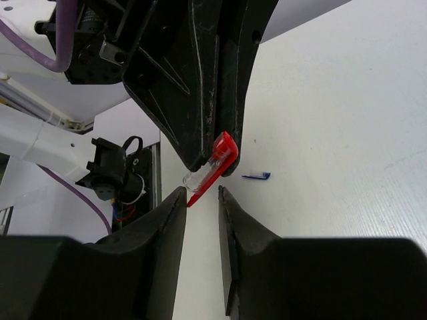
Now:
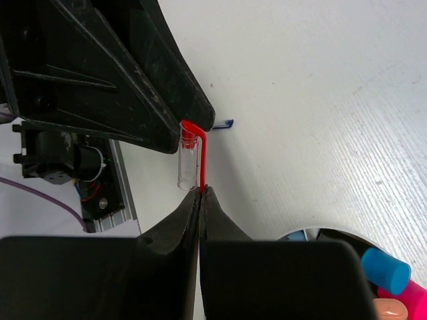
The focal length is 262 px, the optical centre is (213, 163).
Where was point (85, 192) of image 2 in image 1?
[120, 213]
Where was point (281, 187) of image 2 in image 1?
hidden
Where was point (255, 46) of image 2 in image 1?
[299, 115]
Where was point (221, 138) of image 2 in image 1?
[257, 187]
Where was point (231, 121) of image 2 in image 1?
[268, 174]
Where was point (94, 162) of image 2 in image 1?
[136, 187]
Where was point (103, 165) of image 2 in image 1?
[143, 191]
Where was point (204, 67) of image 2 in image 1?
[251, 125]
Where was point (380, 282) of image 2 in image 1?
out of view
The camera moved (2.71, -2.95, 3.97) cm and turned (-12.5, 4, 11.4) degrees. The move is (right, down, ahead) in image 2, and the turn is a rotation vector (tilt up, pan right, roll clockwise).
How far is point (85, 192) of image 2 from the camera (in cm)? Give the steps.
Same point in image 1: (120, 213)
Lens distortion: small
Without the rotation = (120, 213) rotated by (12.5, -4, -11.4) degrees = (108, 175)
Disparity in x = 108 - 85 = 23 px
Pixels from centre = 108 - 213 = -105 px
Depth = (focal length · move right - pixels from centre · move ahead) / disparity = (262 · 2.71 - (-105) · 3.97) / 23 = (710.02 - (-416.85)) / 23 = 1126.87 / 23 = 49.0 cm
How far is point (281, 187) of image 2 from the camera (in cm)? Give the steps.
Same point in image 1: hidden, so can't triangulate
Depth ≈ 35.5 cm
